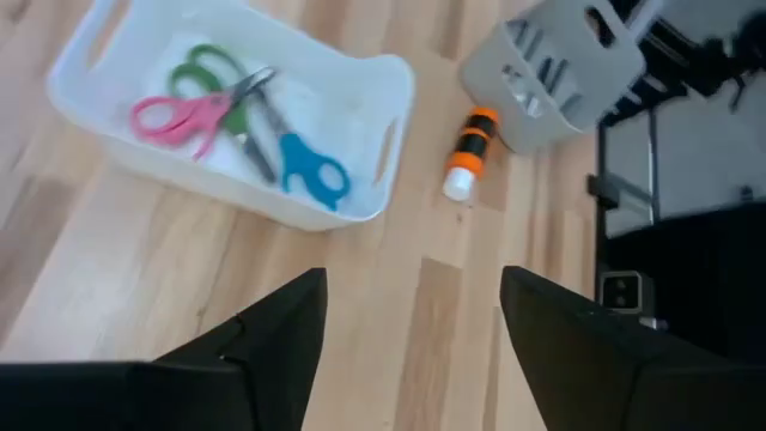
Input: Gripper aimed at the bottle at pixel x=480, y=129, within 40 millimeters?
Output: nope
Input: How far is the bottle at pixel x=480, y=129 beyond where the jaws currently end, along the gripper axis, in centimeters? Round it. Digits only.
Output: 30
